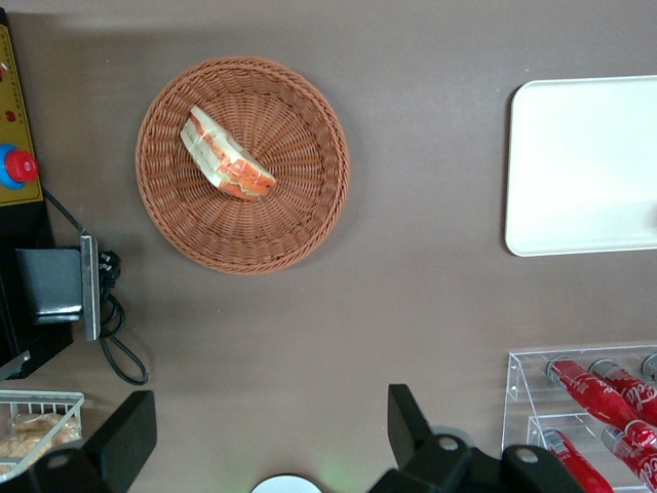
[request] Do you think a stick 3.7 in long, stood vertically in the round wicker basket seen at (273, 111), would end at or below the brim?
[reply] no
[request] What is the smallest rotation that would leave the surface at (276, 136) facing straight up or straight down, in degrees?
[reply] 4
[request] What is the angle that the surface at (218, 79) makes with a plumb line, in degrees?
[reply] 36
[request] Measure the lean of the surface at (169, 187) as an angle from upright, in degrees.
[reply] 41
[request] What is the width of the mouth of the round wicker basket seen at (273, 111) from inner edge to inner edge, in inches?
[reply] 10.8
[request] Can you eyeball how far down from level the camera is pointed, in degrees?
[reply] 78
